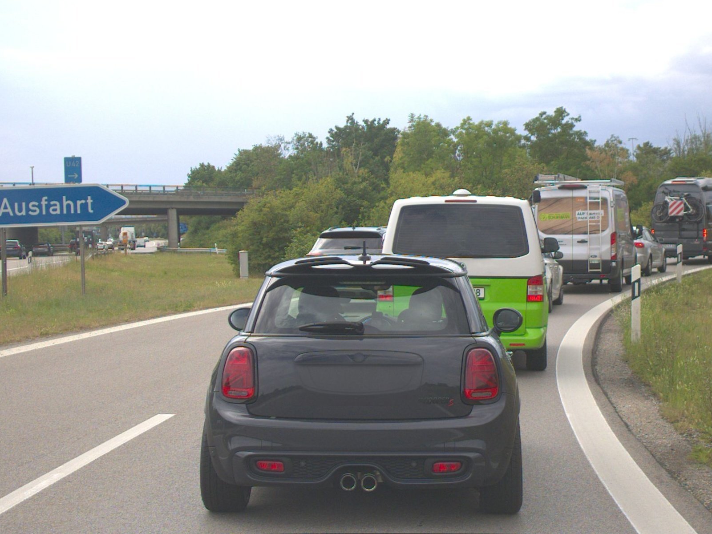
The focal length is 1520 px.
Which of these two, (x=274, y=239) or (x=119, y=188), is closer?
(x=119, y=188)

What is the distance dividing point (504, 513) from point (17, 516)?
2652 millimetres

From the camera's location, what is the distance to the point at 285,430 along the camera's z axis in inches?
309

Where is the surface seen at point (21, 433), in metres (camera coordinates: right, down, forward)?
(-2.58, 1.27, 11.80)

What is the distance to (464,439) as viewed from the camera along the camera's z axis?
7.74 m

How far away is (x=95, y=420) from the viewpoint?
12661mm

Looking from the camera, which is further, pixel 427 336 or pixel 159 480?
pixel 159 480

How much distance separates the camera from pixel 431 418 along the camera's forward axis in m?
7.82

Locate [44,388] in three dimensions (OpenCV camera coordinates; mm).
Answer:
(-3063, 1190, 15064)

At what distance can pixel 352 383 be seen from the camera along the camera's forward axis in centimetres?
781

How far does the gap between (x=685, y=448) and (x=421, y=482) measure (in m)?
4.35

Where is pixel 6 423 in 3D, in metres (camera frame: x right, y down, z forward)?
(-2.83, 1.26, 12.39)

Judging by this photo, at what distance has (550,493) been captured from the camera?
9163 mm

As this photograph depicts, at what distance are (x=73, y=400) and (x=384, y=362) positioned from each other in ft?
22.3

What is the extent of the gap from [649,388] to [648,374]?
1196mm

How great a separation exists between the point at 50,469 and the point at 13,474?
311 mm

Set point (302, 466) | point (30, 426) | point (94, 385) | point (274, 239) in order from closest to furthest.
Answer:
point (302, 466), point (30, 426), point (94, 385), point (274, 239)

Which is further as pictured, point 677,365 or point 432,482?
point 677,365

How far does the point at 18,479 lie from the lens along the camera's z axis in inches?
381

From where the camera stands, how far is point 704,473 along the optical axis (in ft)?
34.0

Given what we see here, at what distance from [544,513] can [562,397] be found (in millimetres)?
5932

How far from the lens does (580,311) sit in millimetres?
27694

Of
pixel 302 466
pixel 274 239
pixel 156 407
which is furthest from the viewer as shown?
pixel 274 239
